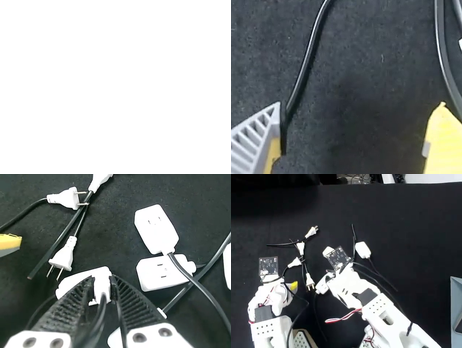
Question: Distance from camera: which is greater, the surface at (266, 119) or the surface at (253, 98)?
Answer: surface at (253, 98)

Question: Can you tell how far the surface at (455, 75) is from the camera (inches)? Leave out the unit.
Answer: 6.5

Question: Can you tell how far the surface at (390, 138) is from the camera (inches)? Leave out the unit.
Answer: 6.4

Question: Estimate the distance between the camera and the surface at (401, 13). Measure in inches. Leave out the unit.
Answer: 6.6

